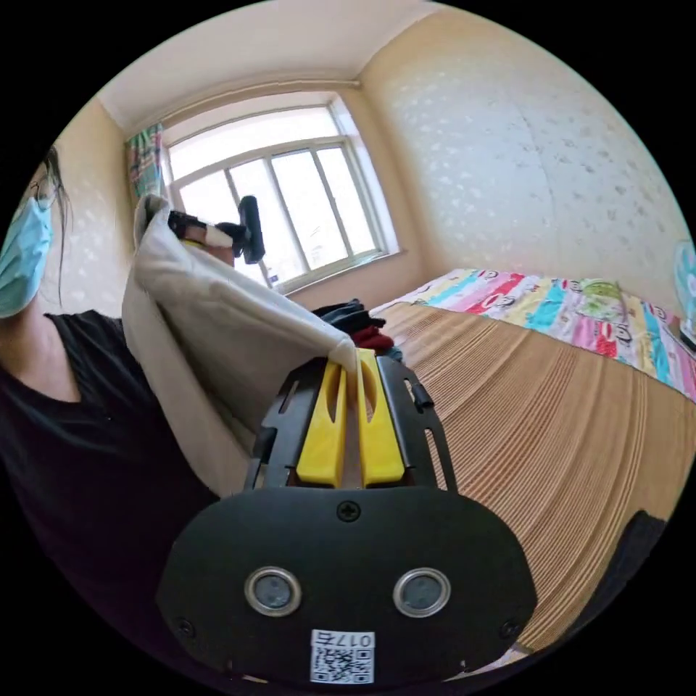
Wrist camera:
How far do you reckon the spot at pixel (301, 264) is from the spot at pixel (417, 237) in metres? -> approx. 1.19m
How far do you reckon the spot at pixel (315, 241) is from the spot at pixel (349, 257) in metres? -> approx. 0.37m
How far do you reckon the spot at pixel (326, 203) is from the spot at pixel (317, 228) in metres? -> approx. 0.27m
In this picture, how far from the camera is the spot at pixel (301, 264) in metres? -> approx. 1.73m
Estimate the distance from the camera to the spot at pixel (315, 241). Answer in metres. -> approx. 1.71m
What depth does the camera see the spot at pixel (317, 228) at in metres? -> approx. 1.67m
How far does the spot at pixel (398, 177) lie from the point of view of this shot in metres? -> approx. 1.52m
